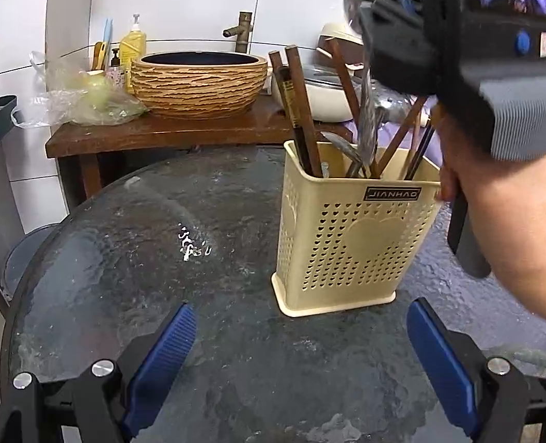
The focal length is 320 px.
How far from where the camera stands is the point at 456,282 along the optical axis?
1.222 ft

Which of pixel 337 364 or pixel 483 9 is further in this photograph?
pixel 337 364

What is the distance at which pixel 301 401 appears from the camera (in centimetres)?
23.5

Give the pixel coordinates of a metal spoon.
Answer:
(368,111)

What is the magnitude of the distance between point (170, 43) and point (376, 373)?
3.686 feet

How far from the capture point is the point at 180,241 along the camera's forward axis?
1.270 feet

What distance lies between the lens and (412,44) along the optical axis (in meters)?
0.11

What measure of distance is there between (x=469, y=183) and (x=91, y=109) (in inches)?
30.00

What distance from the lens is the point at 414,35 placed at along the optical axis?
0.368 feet

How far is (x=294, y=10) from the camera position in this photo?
0.99 metres

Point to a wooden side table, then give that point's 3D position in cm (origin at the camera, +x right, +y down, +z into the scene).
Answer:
[159, 135], at (-26.4, -19.7, 68.1)

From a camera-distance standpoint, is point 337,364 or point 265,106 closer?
point 337,364

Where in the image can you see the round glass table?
[148, 282]

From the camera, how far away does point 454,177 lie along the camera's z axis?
0.523ft

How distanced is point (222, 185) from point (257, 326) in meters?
0.28

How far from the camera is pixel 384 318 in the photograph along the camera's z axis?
315mm

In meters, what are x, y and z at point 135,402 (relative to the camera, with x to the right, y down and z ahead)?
(-0.038, 0.048, 0.069)

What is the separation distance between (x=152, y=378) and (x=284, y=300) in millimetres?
237

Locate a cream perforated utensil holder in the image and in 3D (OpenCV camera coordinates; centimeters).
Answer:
(358, 230), at (7.0, 0.8, 25.4)

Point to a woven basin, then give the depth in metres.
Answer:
(200,83), 0.673 metres

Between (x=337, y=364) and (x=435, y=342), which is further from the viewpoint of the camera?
(x=337, y=364)

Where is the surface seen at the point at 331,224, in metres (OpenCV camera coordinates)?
(0.045, 0.003, 0.244)
